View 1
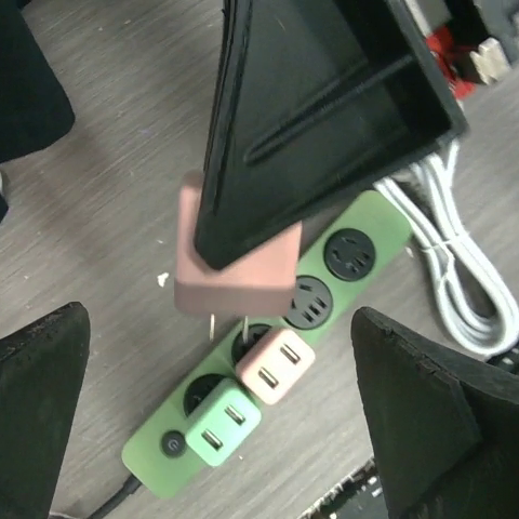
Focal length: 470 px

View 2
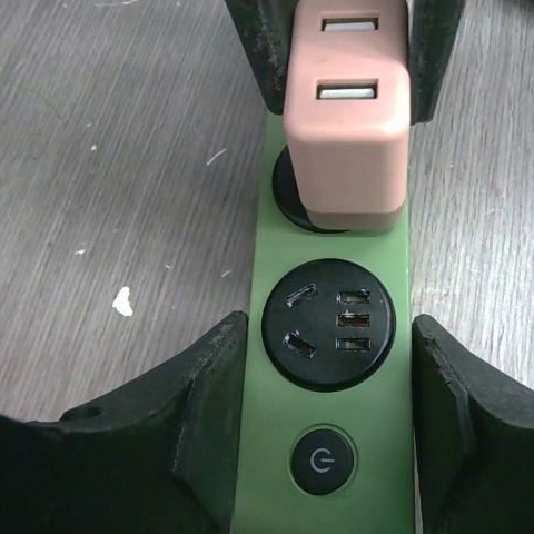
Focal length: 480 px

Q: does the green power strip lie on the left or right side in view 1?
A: left
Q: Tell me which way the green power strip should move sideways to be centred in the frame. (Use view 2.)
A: left
